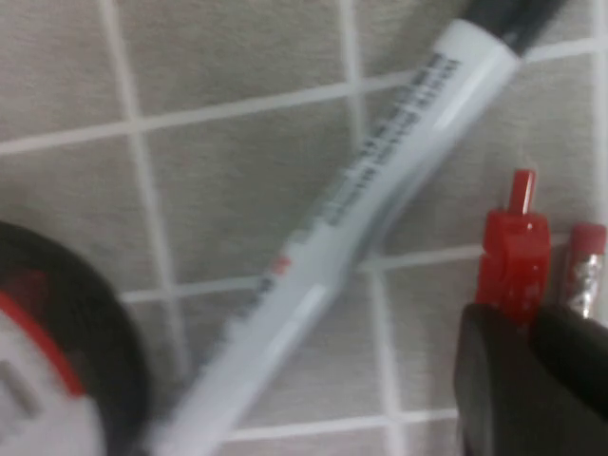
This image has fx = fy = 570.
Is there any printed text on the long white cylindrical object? Yes, there is dark printed text along its side.
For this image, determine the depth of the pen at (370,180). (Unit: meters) 0.116 m
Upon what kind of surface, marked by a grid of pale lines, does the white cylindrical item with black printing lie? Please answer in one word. Tile
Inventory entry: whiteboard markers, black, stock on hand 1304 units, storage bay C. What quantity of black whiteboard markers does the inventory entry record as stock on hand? 1304 units
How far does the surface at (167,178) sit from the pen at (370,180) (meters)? 0.049 m
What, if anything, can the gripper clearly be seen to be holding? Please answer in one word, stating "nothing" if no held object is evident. Nothing
